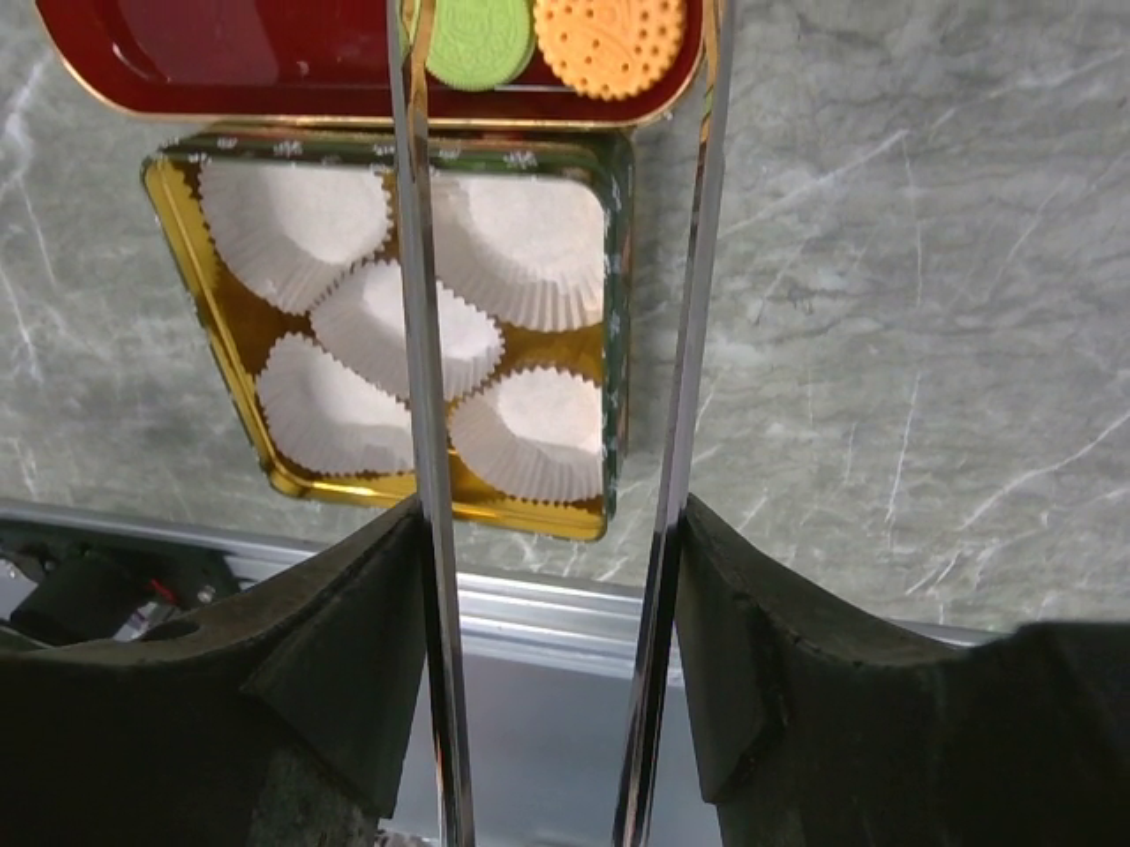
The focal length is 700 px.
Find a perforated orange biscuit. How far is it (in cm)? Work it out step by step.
Pixel: (610, 48)
Opposite edges: (541, 50), (678, 50)
Apparent span = 678 - 541 = 137 px
True span ~ 4.5 cm
Depth = focal length * true span / apparent span = 700 * 4.5 / 137 = 23.0 cm
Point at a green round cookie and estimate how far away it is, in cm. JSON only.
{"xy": [484, 39], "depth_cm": 23.0}
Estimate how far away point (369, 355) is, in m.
0.313
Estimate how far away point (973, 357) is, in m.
0.279
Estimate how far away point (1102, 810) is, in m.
0.030
